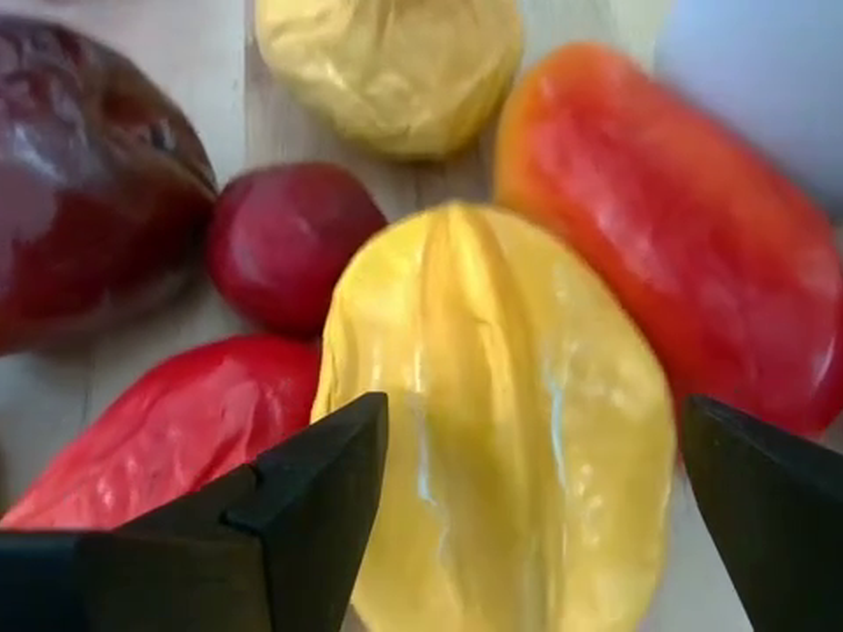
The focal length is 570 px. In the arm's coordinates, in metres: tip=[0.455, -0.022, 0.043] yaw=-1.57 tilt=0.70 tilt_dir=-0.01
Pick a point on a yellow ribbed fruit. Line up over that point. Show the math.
Yellow ribbed fruit: pixel (490, 404)
Going straight down, the gripper lands at: (536, 415)
Offset right in the picture ≈ -0.009 m
Offset up in the picture ≈ 0.001 m
Picture right, in the arm's axes = (cos(yaw), sin(yaw)) = (cos(-1.57), sin(-1.57)) = (0.001, -1.000)
Picture up, in the arm's axes = (-sin(yaw), cos(yaw)) = (1.000, 0.001)
Move = offset right · picture right + offset up · picture up = -0.009 · (0.001, -1.000) + 0.001 · (1.000, 0.001) = (0.001, 0.009) m
New position = tip + move = (0.455, -0.022) + (0.001, 0.009) = (0.456, -0.013) m
Distance to move = √(0.001² + 0.009²) = 0.009 m
Already lined up (within 0.02 m)? 0.009 < 0.02, so yes
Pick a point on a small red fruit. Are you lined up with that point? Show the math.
Small red fruit: pixel (287, 237)
Going straight down, the gripper lands at: (536, 415)
Offset right in the picture ≈ -0.055 m
Offset up in the picture ≈ 0.042 m
Picture right, in the arm's axes = (cos(yaw), sin(yaw)) = (cos(-1.57), sin(-1.57)) = (0.001, -1.000)
Picture up, in the arm's axes = (-sin(yaw), cos(yaw)) = (1.000, 0.001)
Move = offset right · picture right + offset up · picture up = -0.055 · (0.001, -1.000) + 0.042 · (1.000, 0.001) = (0.042, 0.055) m
New position = tip + move = (0.455, -0.022) + (0.042, 0.055) = (0.497, 0.033) m
Distance to move = √(0.042² + 0.055²) = 0.069 m
Lined up (within 0.02 m)? 0.069 ≥ 0.02, so no
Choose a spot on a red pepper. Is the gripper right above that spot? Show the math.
Red pepper: pixel (165, 438)
Going straight down, the gripper lands at: (536, 415)
Offset right in the picture ≈ -0.073 m
Offset up in the picture ≈ -0.004 m
Picture right, in the arm's axes = (cos(yaw), sin(yaw)) = (cos(-1.57), sin(-1.57)) = (0.001, -1.000)
Picture up, in the arm's axes = (-sin(yaw), cos(yaw)) = (1.000, 0.001)
Move = offset right · picture right + offset up · picture up = -0.073 · (0.001, -1.000) + (-0.004) · (1.000, 0.001) = (-0.004, 0.073) m
New position = tip + move = (0.455, -0.022) + (-0.004, 0.073) = (0.451, 0.051) m
Distance to move = √((-0.004)² + 0.073²) = 0.073 m
Lined up (within 0.02 m)? 0.073 ≥ 0.02, so no
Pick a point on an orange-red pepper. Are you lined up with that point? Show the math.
Orange-red pepper: pixel (675, 246)
Going straight down, the gripper lands at: (536, 415)
Offset right in the picture ≈ 0.032 m
Offset up in the picture ≈ 0.038 m
Picture right, in the arm's axes = (cos(yaw), sin(yaw)) = (cos(-1.57), sin(-1.57)) = (0.001, -1.000)
Picture up, in the arm's axes = (-sin(yaw), cos(yaw)) = (1.000, 0.001)
Move = offset right · picture right + offset up · picture up = 0.032 · (0.001, -1.000) + 0.038 · (1.000, 0.001) = (0.038, -0.032) m
New position = tip + move = (0.455, -0.022) + (0.038, -0.032) = (0.493, -0.054) m
Distance to move = √(0.038² + (-0.032)²) = 0.050 m
Lined up (within 0.02 m)? 0.050 ≥ 0.02, so no
